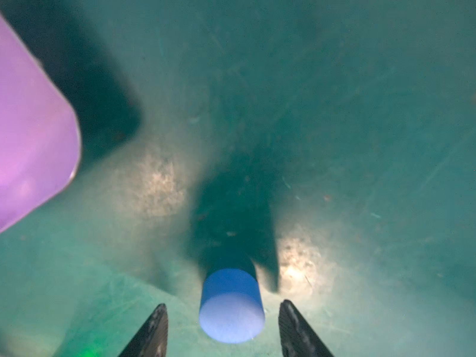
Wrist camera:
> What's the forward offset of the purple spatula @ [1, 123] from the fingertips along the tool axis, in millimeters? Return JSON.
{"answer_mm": 18}
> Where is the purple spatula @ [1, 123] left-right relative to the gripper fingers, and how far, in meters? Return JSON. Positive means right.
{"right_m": -0.081}
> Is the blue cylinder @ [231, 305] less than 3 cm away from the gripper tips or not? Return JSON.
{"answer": true}
